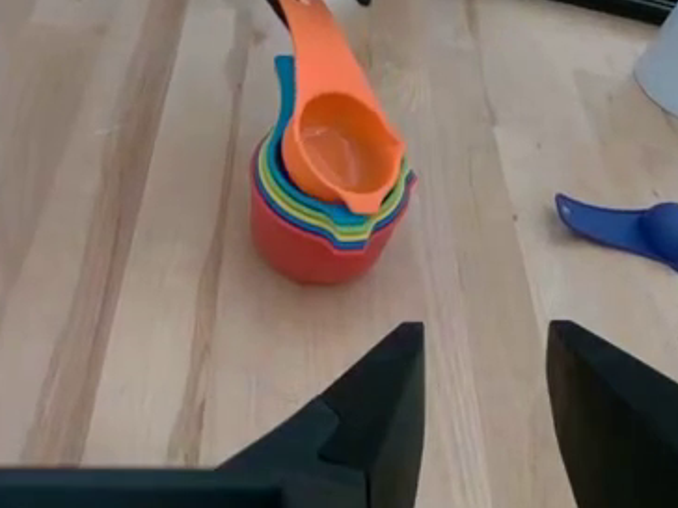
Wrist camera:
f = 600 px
Along the approach direction, how far is the red bowl near (300, 254) past the fingertips? Tell me briefly.
189 millimetres.
For the orange cup near (341, 144), what's the left/right correction for the gripper? Tell me briefly.
From here, 56 millimetres to the left.
how far sideways is the red bowl near (300, 254) from the tool tip
Tell me briefly.
It comes to 74 millimetres to the left.
